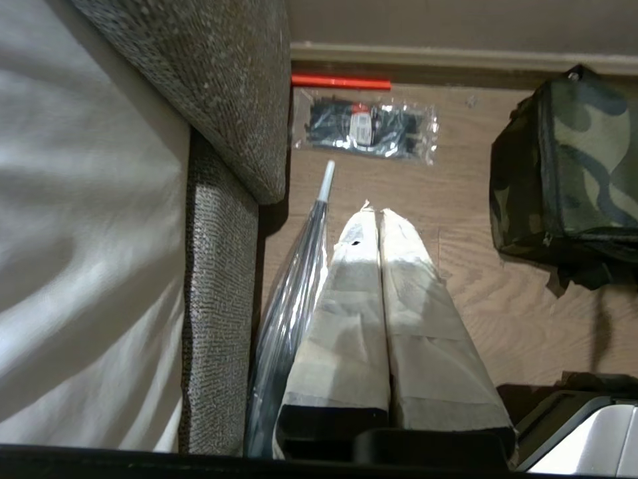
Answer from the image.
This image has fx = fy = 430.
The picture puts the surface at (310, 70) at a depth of 27.2 inches.
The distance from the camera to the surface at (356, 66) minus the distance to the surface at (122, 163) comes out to 17.4 inches.
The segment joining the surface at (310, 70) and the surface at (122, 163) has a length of 20.5 inches.
